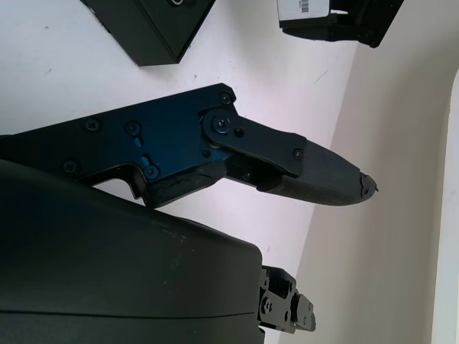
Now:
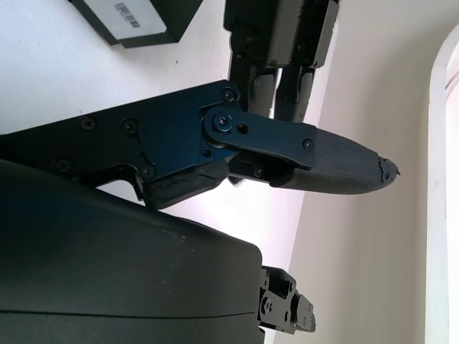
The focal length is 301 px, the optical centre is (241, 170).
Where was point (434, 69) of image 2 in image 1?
[455, 79]
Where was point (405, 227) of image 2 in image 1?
[420, 236]
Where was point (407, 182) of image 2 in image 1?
[424, 191]
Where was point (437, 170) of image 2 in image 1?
[453, 181]
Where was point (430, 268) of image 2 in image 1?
[441, 278]
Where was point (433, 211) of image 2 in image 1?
[447, 221]
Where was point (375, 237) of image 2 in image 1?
[388, 244]
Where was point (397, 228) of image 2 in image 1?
[411, 236]
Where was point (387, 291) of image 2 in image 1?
[398, 299]
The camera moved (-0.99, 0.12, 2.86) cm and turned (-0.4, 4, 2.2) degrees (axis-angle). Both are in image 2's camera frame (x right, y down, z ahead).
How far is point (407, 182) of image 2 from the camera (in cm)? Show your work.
Match in image 1: (424, 191)
Lens distortion: small
Corrected for the turn = (424, 191) rotated by (0.4, -4, -2.2) degrees = (397, 182)
Shift in x = 397 - 407 = -10 px
Pixels from centre = 397 - 241 = 156 px
Depth = (focal length * move right - pixels from centre * move ahead) / shift = (301 * (-0.99) - 156 * 2.86) / (-10) = (-297.99 - 446.16) / (-10) = -744.15 / (-10) = 74.4 cm
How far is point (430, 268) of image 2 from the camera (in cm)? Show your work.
Match in image 1: (441, 278)
Lens distortion: small
Corrected for the turn = (441, 278) rotated by (0.4, -4, -2.2) degrees = (415, 264)
Shift in x = 415 - 430 = -15 px
Pixels from centre = 415 - 241 = 174 px
Depth = (focal length * move right - pixels from centre * move ahead) / shift = (301 * (-0.99) - 174 * 2.86) / (-15) = (-297.99 - 497.64) / (-15) = -795.63 / (-15) = 53.0 cm
